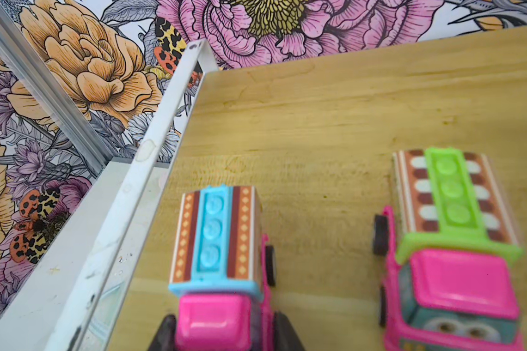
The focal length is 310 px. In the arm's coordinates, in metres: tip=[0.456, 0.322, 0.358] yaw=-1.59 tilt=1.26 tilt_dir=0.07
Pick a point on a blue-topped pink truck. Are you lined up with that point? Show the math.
Blue-topped pink truck: at (212, 245)
Spot straight below the gripper: (222, 332)
Error right in the image ≈ 0.005 m, ignoring height (the point only appears left of the landing spot because of the viewpoint)
Error up in the image ≈ 0.014 m
Image right, in the arm's axes = (cos(yaw), sin(yaw)) = (cos(-1.59), sin(-1.59)) = (-0.019, -1.000)
Image up, in the arm's axes = (-sin(yaw), cos(yaw)) = (1.000, -0.019)
Move = error right × image right + error up × image up = 0.005 × (-0.019, -1.000) + 0.014 × (1.000, -0.019) = (0.014, -0.005) m
New position = tip + move = (0.456, 0.322) + (0.014, -0.005) = (0.470, 0.317) m
Length of the move = √(0.014² + (-0.005)²) = 0.015 m
Lined up (within 0.02 m)? 0.015 < 0.02, so yes
